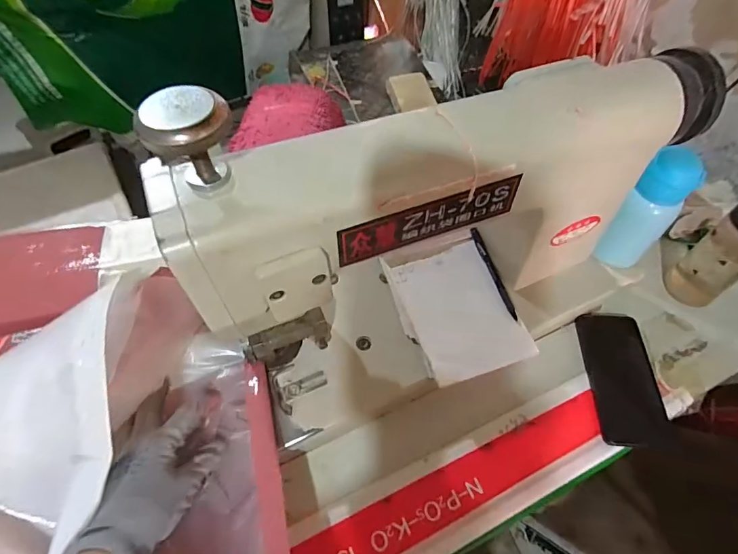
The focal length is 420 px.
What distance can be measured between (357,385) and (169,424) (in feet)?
0.599

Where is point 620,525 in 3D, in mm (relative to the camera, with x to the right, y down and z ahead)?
(518, 512, 845)

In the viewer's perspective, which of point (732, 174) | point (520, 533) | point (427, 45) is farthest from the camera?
point (427, 45)

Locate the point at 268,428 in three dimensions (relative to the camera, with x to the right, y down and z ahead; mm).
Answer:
(-96, 146, 414)

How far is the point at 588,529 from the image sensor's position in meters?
0.889

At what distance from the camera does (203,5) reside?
4.290 feet

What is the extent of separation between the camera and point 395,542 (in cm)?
42.2

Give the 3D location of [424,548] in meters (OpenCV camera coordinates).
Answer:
(0.057, 0.273, 0.424)

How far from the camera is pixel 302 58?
4.680 ft

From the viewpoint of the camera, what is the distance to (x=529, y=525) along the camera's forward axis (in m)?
0.983

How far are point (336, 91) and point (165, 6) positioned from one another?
20.91 inches

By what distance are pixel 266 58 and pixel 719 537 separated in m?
1.815

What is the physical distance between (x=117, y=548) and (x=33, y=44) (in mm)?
1427

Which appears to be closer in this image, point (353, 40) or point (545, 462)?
point (545, 462)

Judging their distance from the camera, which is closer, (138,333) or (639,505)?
(138,333)

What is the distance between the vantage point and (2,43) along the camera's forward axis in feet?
3.899

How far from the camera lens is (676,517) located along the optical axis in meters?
0.811

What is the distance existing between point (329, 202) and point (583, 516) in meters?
0.984

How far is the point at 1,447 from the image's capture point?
1.151ft

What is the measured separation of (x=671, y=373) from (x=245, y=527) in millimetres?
514

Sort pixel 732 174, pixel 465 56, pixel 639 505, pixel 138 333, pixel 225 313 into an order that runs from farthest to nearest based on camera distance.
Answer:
pixel 465 56
pixel 639 505
pixel 732 174
pixel 138 333
pixel 225 313

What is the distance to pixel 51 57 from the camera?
1.251 m

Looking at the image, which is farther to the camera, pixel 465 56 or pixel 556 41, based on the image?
pixel 465 56
